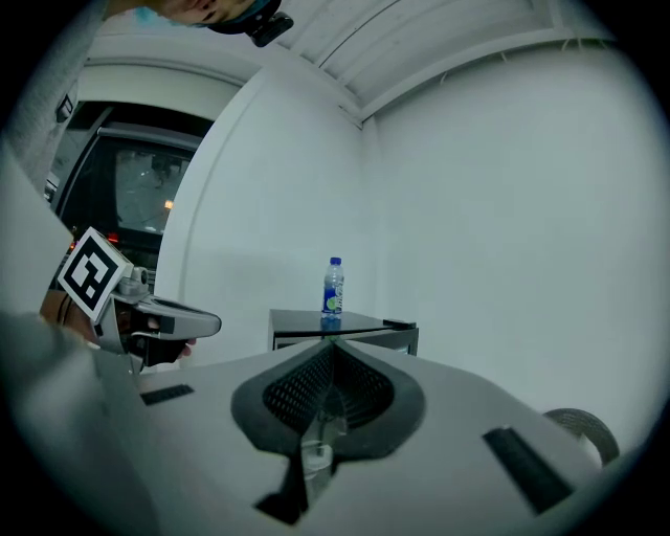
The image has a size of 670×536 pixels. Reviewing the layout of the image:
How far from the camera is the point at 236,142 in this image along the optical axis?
0.573 metres

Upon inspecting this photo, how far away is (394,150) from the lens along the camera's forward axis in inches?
38.65

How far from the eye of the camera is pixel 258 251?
0.622 metres

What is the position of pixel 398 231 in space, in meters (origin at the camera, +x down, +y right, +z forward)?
(-0.197, 0.367, 0.901)

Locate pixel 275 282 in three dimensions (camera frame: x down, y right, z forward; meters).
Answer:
(0.075, -0.263, 0.655)

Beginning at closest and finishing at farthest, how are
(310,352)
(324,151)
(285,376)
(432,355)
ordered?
(285,376) → (310,352) → (432,355) → (324,151)

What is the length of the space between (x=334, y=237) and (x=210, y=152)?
2.438 feet

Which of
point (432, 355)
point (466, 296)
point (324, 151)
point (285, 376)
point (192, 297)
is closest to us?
point (285, 376)

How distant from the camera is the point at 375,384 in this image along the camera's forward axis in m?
0.066

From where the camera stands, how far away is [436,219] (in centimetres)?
73.4

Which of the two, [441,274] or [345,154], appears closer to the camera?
[441,274]

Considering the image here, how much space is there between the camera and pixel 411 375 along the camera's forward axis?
62 millimetres

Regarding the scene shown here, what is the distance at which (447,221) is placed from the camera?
0.686 meters

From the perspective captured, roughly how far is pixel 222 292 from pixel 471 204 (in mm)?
1150

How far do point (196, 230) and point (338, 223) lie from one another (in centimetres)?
70.5

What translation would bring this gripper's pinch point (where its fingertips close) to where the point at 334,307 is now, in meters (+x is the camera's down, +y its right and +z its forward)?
(0.082, -0.001, 0.388)

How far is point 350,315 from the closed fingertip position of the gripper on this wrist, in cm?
52.5

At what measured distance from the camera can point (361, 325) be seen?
0.433 meters

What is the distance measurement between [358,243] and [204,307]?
2.843ft

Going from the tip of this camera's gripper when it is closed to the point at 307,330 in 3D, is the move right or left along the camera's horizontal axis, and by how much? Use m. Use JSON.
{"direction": "left", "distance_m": 0.058}

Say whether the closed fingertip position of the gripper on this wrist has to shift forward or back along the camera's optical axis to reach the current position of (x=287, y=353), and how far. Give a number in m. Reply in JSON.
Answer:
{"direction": "back", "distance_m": 0.021}

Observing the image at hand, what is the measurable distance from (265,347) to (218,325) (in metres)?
0.530

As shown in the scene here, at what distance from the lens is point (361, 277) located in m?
0.982

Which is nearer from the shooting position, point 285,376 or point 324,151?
point 285,376

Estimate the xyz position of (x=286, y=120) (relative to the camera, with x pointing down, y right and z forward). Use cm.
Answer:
(-88.7, -31.1, 75.0)

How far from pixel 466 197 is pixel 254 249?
3.324 ft
